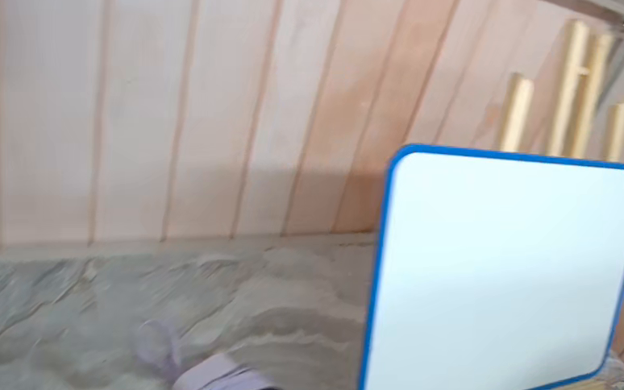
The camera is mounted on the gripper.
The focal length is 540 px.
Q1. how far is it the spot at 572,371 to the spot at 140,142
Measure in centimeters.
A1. 47.4 cm.

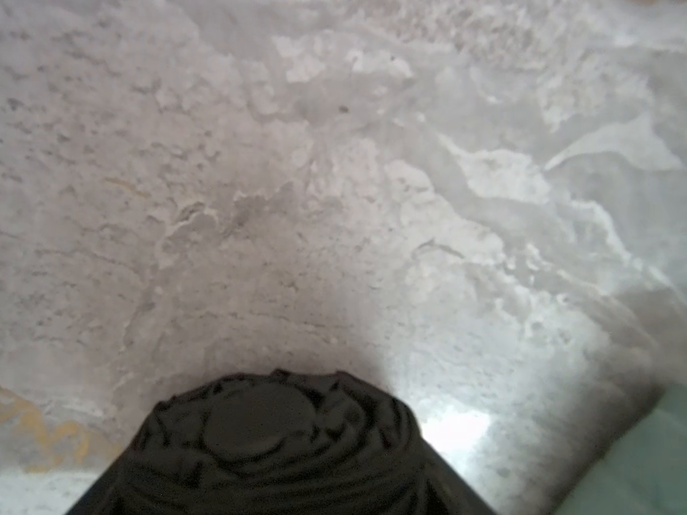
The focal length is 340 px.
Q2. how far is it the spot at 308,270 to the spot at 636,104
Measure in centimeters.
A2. 9.3 cm.

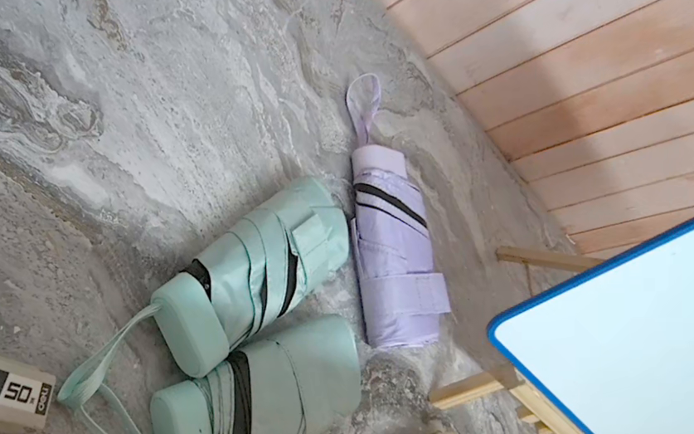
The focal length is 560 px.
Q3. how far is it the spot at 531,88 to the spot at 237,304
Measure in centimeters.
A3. 49.4 cm.

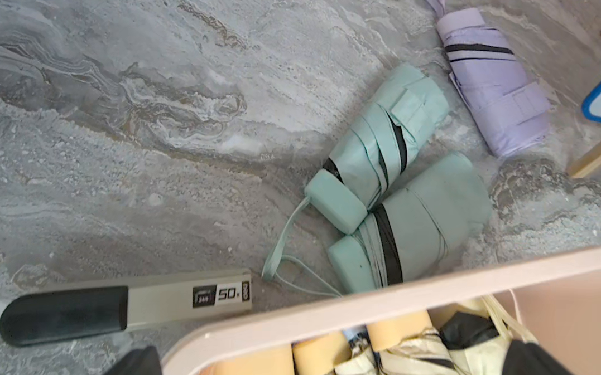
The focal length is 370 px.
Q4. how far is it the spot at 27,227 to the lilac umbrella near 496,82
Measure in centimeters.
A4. 42.1 cm.

